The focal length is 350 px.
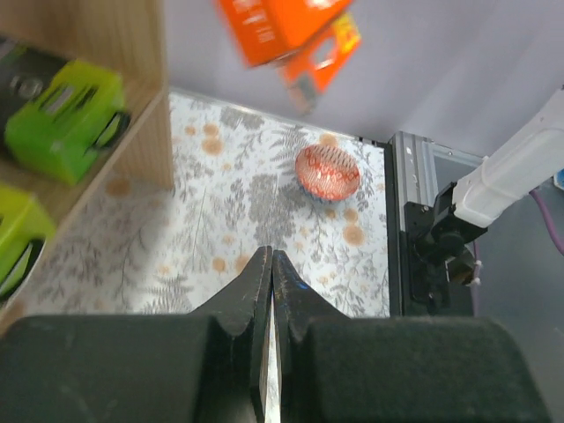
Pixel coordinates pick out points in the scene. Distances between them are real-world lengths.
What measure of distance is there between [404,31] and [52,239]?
1.981 feet

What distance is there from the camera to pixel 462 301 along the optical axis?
0.587m

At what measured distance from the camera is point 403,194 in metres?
0.688

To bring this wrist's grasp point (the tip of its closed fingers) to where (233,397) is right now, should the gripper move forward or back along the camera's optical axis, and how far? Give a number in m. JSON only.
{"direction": "back", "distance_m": 0.099}

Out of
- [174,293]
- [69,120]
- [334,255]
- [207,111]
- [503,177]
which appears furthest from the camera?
[207,111]

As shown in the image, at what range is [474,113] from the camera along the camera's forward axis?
0.708m

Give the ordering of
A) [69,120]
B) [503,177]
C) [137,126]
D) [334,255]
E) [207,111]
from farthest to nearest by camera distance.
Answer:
[207,111], [334,255], [503,177], [137,126], [69,120]

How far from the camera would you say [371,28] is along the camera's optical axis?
0.585 m

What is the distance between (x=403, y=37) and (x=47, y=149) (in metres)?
0.575

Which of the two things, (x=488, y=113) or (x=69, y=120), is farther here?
(x=488, y=113)

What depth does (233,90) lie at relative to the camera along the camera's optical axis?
0.728m

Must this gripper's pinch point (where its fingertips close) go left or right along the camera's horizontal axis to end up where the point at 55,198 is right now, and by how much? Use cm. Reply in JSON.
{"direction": "left", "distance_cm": 19.2}

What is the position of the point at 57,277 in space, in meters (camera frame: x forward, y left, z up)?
(0.471, 0.299, -0.086)

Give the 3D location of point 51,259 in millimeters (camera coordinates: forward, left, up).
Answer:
(481, 314, -63)

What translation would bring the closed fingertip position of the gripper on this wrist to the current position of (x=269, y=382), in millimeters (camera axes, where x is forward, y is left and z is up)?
(-54, 0, -29)

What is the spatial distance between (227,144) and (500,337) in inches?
25.53

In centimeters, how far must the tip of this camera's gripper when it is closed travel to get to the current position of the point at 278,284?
4.7

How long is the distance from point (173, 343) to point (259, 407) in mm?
50

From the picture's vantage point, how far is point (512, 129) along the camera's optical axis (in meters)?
0.726

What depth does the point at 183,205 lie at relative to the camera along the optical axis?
56.8 cm

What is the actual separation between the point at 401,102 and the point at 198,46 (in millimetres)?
420

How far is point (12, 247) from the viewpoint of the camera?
23.4 cm

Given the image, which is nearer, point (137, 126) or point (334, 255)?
point (137, 126)

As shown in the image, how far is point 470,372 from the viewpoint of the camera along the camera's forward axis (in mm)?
30

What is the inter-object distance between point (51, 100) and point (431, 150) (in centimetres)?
72.6

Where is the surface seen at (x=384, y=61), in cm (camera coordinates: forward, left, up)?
(63.2, -20.2, 28.3)

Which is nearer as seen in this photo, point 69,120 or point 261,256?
point 261,256
